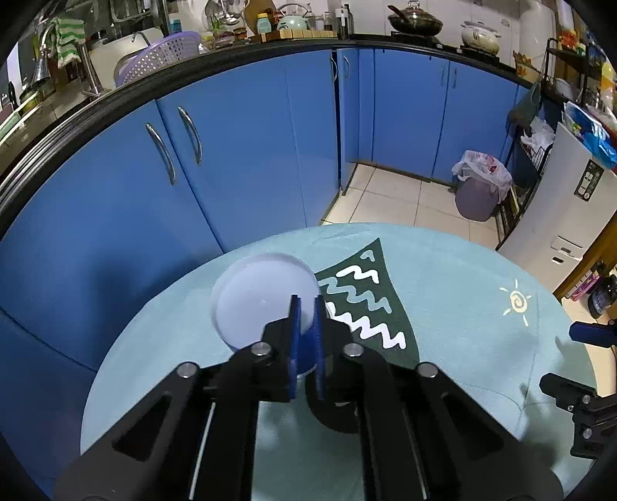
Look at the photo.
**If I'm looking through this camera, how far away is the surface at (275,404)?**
13.9cm

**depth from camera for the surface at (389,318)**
17.3cm

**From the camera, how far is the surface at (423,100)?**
92.1cm

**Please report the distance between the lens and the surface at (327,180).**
101.2cm

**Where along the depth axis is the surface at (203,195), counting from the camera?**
41.2cm

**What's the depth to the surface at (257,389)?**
6.3cm

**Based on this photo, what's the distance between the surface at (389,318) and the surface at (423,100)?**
121.0cm

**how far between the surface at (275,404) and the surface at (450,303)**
16.0cm

